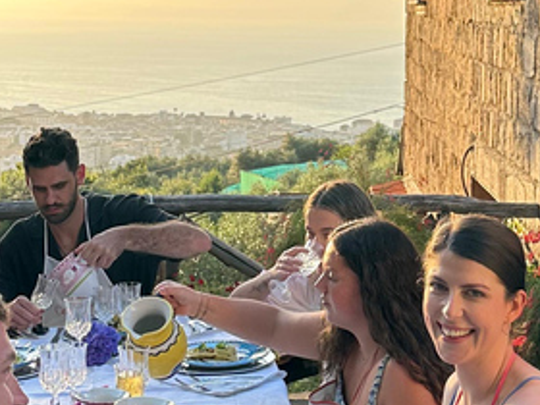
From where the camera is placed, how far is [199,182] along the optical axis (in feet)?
36.5

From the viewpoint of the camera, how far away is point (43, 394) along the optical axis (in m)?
3.18

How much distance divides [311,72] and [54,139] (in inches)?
870

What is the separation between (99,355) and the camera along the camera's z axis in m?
3.40

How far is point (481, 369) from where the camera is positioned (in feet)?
7.66

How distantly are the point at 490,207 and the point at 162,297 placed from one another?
2.63 m

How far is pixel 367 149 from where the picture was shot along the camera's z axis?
16.8 metres

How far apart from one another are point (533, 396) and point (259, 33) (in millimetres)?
45134

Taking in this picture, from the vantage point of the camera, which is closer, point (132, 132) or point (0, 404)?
point (0, 404)

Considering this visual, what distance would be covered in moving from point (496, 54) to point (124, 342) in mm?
4039

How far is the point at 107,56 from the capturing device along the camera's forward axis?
1359 inches

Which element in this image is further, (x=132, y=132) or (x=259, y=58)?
(x=259, y=58)

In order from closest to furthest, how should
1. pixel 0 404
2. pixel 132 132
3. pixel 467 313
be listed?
pixel 0 404, pixel 467 313, pixel 132 132

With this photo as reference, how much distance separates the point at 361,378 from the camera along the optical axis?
2878 mm

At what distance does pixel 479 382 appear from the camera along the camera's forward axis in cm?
234

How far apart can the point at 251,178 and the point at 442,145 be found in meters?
2.98

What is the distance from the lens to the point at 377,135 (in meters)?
17.9

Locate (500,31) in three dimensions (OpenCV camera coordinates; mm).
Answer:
(1231, -913, 6585)

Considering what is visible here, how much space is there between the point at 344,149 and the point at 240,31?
31276mm

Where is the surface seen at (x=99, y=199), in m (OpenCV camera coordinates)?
(-0.66, -0.01, 4.77)

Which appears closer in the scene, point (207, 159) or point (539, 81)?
point (539, 81)

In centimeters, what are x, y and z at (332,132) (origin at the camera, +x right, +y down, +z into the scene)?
(82, -92, 1611)

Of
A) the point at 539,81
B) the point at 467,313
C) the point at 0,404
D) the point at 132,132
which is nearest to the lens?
the point at 0,404
